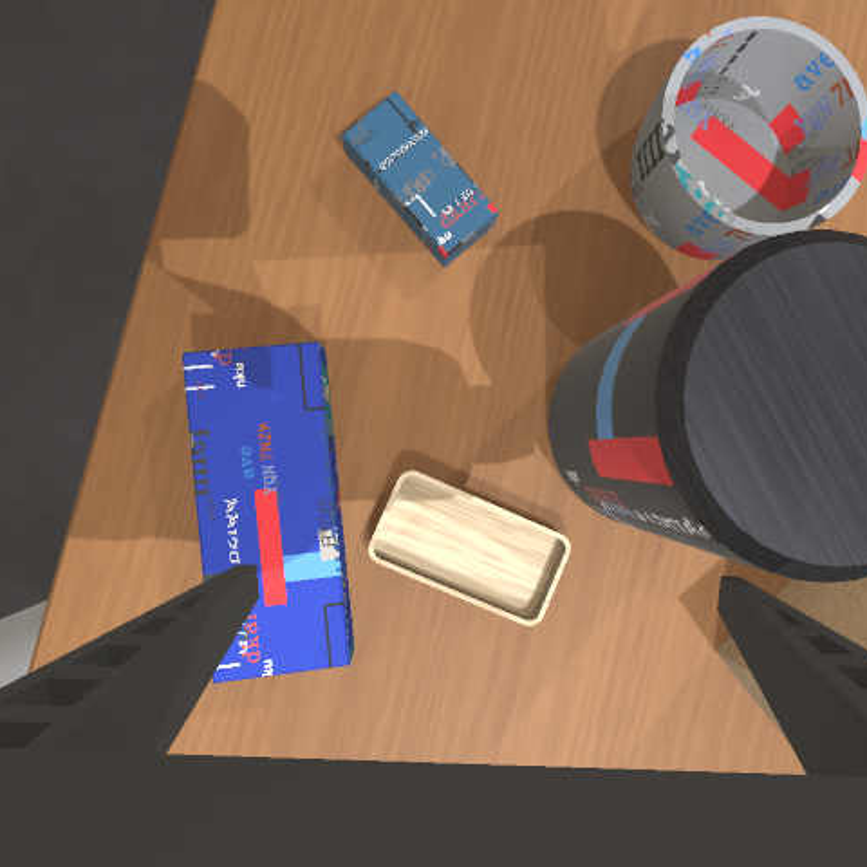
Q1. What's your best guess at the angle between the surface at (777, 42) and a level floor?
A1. 90°

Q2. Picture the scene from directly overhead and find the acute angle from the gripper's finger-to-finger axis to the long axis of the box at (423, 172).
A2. 47°

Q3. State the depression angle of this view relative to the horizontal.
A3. 87°

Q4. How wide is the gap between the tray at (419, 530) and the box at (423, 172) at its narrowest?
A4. 7 centimetres

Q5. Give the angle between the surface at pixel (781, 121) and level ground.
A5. 80°

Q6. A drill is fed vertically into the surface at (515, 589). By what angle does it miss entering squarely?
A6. 0°

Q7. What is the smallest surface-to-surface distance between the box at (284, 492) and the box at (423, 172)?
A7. 5 centimetres

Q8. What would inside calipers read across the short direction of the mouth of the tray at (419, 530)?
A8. 3 centimetres

